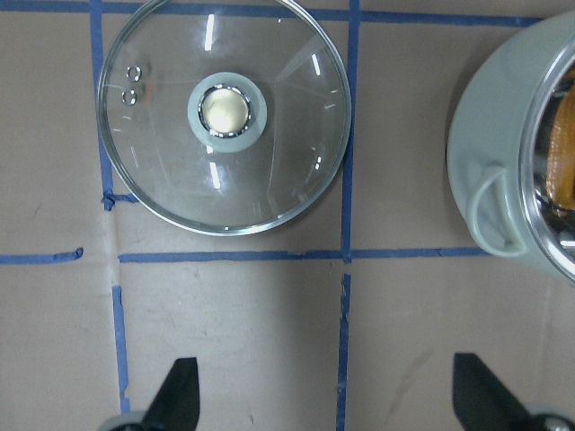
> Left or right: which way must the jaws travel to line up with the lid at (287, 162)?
left
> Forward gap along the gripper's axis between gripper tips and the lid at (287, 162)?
approx. 27.0 centimeters
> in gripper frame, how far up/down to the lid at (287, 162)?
up by 8.5 centimeters
